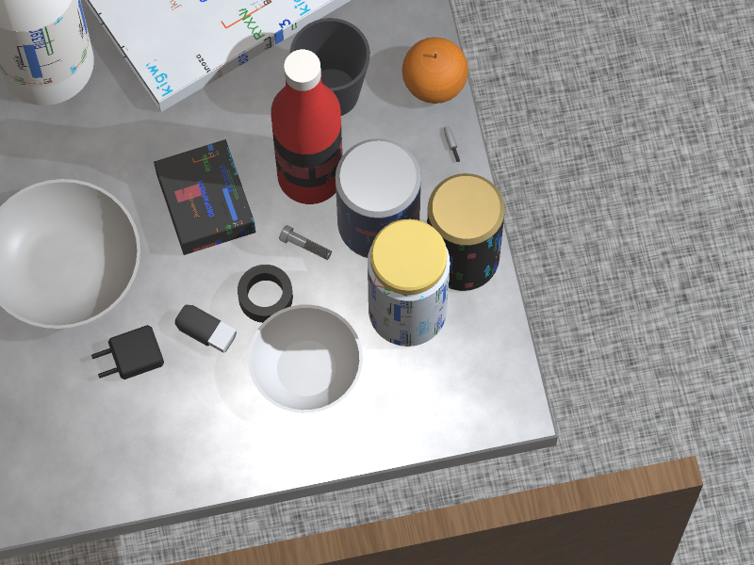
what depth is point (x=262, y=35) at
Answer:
7.9 feet
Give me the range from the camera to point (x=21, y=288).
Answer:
7.7 feet
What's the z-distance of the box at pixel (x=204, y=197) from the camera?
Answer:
7.7 feet
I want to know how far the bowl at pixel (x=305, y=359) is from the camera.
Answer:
7.6 feet
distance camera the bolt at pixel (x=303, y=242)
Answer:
7.7 feet
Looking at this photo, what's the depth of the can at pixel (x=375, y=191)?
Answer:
7.4 feet
